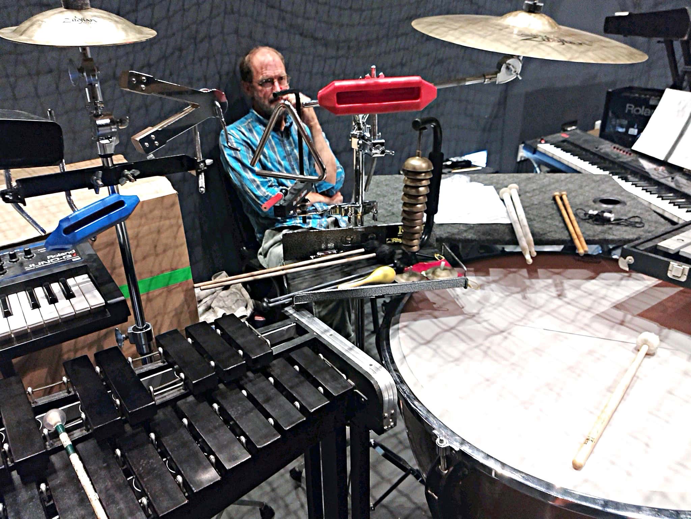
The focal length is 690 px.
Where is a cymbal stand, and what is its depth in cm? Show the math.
Location: (107, 151)
Edges: (84, 47), (144, 354)
Size in the image = sqrt((144 - 84)^2 + (354 - 47)^2) = 313 px
Real size ≈ 65.2 cm
Depth = focal length * real size / size in the image = 690 * 65.2 / 313 = 143.7 cm
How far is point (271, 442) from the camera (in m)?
1.291
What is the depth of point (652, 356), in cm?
154.9
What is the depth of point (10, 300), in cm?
143.7
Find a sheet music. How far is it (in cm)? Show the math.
Location: (469, 203)
Edges: (439, 196), (506, 211)
Size in the image = sqrt((506 - 439)^2 + (211 - 196)^2) = 69 px
Real size ≈ 21.0 cm
Depth = focal length * real size / size in the image = 690 * 21.0 / 69 = 210.0 cm
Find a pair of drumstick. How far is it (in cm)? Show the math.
Location: (518, 221)
Edges: (508, 184), (531, 262)
Size in the image = sqrt((531 - 508)^2 + (262 - 184)^2) = 81 px
Real size ≈ 22.9 cm
Depth = focal length * real size / size in the image = 690 * 22.9 / 81 = 195.1 cm
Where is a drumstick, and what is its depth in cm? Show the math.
Location: (288, 270)
Edges: (199, 287), (375, 254)
Size in the image = sqrt((375 - 199)^2 + (287 - 254)^2) = 179 px
Real size ≈ 43.8 cm
Depth = focal length * real size / size in the image = 690 * 43.8 / 179 = 168.8 cm
